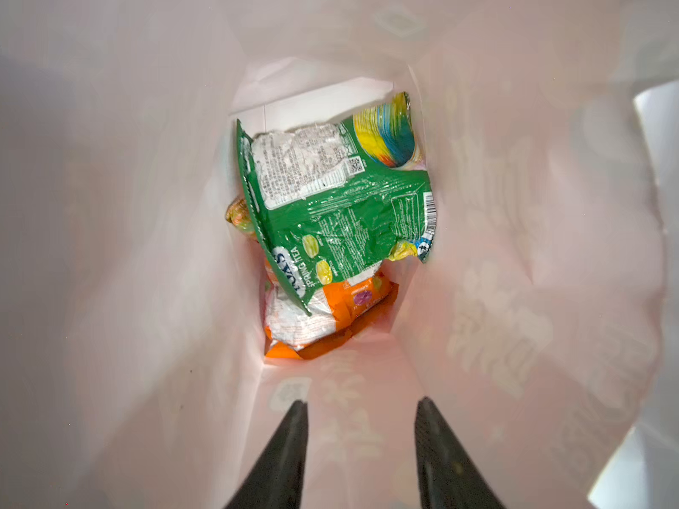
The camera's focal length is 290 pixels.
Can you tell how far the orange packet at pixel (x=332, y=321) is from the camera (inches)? 10.2
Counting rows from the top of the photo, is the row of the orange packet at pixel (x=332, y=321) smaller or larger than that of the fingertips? smaller
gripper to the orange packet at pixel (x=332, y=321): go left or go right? left
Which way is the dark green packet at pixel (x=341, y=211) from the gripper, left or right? left
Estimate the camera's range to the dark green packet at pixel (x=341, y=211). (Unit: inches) 8.6
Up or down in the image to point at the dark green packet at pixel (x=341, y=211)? up
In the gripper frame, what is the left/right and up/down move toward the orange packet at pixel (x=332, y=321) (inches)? left 0.9, down 3.3
